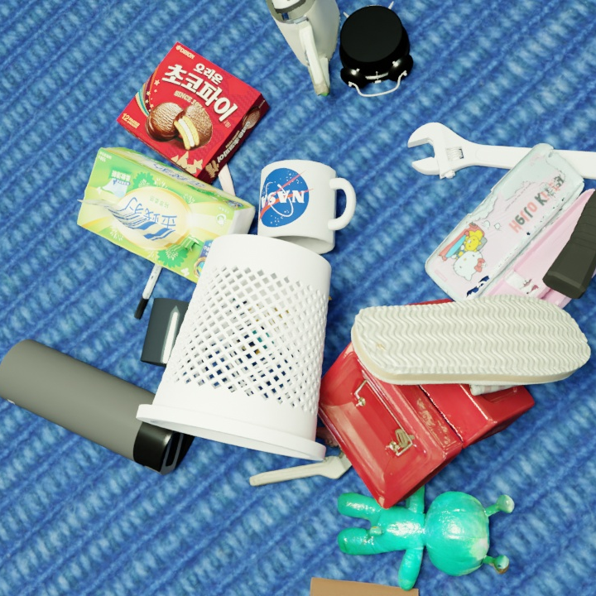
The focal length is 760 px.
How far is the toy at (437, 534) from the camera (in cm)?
81.3
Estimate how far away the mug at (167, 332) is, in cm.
90.8
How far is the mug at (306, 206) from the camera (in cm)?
89.8
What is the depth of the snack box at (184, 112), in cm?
99.1
